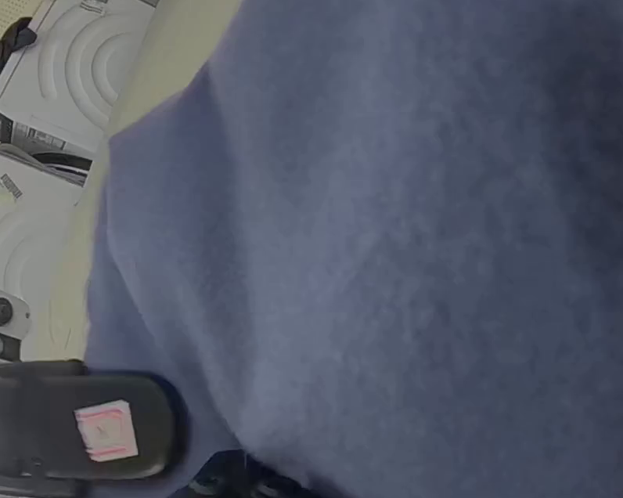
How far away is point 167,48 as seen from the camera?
0.620 meters

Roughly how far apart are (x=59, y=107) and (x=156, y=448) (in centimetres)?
120.0

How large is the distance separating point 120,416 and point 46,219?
3.520 feet

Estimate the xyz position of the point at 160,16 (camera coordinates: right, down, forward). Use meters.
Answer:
(-0.362, -0.587, 0.974)

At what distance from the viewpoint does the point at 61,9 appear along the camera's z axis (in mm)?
1049

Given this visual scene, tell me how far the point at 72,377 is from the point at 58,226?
3.458 feet

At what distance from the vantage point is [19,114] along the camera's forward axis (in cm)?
96.7

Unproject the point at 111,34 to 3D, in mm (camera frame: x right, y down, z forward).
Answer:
(-580, -655, 1144)

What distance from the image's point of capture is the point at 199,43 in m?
0.429

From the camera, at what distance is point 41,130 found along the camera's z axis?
1.004m

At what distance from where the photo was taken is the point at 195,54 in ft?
1.388

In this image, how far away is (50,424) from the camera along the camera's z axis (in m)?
0.121

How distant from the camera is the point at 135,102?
680mm

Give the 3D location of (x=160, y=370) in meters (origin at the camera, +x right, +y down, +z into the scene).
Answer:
(-0.048, 0.039, 0.134)

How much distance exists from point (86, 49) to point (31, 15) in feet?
1.204

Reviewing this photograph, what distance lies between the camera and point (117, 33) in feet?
3.785
